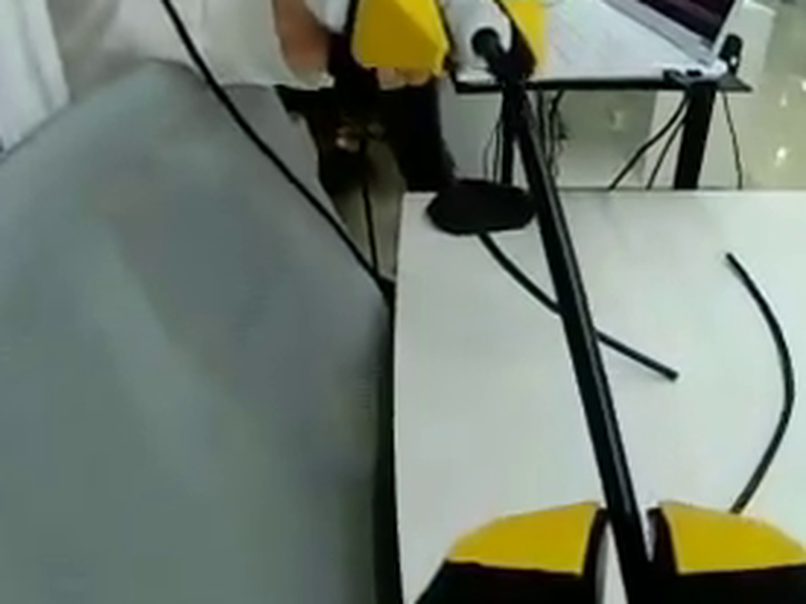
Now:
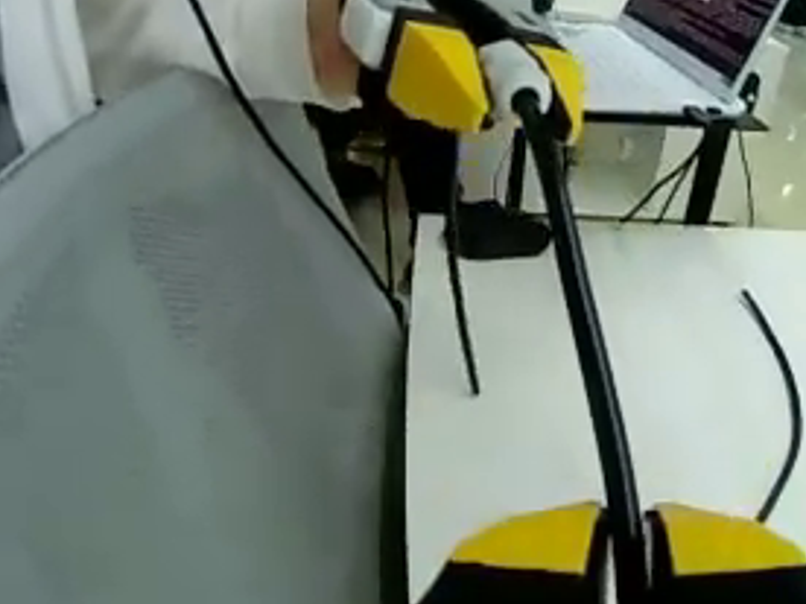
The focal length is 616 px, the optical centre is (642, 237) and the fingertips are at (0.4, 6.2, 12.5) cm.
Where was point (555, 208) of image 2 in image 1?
[534, 171]
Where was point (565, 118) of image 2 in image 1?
[529, 55]
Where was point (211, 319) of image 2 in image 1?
[194, 306]
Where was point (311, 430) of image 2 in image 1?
[299, 414]
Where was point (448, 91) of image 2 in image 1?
[408, 36]
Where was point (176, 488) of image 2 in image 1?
[164, 478]
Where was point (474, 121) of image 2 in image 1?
[436, 61]
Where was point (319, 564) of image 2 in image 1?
[312, 549]
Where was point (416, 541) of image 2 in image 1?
[405, 529]
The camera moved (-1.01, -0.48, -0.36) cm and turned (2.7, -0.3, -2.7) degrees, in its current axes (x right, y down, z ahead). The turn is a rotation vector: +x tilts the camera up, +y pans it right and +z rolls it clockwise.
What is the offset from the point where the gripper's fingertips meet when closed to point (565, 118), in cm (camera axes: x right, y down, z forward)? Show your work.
Same point in image 1: (529, 55)
Lens distortion: too large to triangulate
Depth ≈ 18.0 cm
Right of the camera = (x - centre x) · depth / focal length = (565 - 642) · 18.0 / 616 = -2.2 cm
Down from the camera = (y - centre y) · depth / focal length = (118 - 237) · 18.0 / 616 = -3.5 cm
Offset = (right, down, depth) - fingertips = (-2.2, -3.5, 18.0) - (0.4, 6.2, 12.5) = (-2.6, -9.7, 5.5) cm
Between the fingers? no
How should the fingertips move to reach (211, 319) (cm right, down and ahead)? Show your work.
Same point in image 1: (194, 306)
Lens distortion: too large to triangulate
Depth ≈ 23.2 cm
Right of the camera ≈ -19.9 cm
Down from the camera ≈ 3.8 cm
Offset = (right, down, depth) - fingertips = (-19.9, 3.8, 23.2) - (0.4, 6.2, 12.5) = (-20.3, -2.4, 10.7) cm
Between the fingers? no
